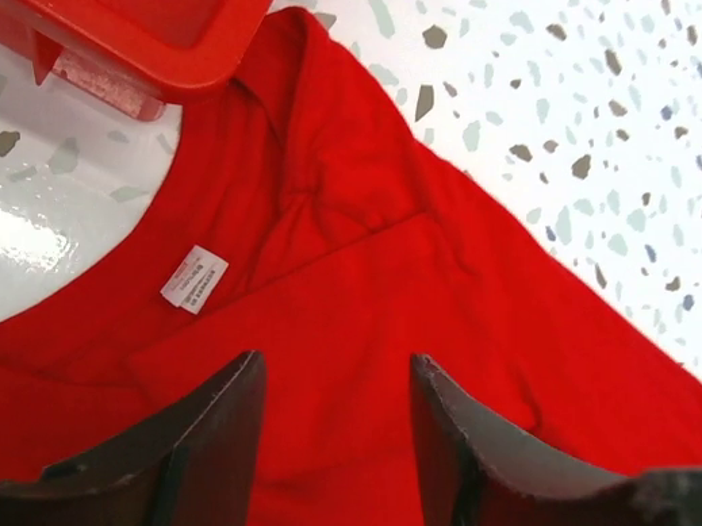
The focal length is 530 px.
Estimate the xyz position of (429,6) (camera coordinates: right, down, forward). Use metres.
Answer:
(0.048, -0.157, 0.325)

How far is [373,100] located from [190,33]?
0.316 ft

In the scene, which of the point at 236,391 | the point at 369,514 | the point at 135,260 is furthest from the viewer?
the point at 369,514

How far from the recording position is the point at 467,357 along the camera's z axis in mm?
292

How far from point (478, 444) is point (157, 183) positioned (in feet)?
0.64

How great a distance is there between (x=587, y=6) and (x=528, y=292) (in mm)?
240

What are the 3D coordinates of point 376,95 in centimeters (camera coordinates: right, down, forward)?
(1.4, -9.0, 28.5)

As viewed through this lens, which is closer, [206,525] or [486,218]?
[206,525]

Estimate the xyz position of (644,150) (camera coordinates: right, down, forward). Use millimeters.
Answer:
(231, -88, 408)

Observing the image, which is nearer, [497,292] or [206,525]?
[206,525]

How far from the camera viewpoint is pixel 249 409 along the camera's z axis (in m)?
0.12

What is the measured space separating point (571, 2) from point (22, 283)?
15.80 inches

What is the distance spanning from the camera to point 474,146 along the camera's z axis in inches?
12.76

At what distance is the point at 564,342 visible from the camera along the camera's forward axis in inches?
12.94

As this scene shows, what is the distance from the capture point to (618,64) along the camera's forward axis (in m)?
0.41

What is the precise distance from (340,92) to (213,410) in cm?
21.2

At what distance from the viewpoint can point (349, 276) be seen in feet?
0.87

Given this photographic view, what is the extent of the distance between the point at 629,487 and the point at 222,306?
0.21 m

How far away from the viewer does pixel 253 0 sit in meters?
0.18

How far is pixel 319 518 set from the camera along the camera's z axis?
0.786 feet

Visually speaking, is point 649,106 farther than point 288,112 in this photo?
Yes

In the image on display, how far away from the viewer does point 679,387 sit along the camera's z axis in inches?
14.89

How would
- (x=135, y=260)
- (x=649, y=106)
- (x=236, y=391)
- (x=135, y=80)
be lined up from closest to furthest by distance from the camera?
1. (x=236, y=391)
2. (x=135, y=80)
3. (x=135, y=260)
4. (x=649, y=106)
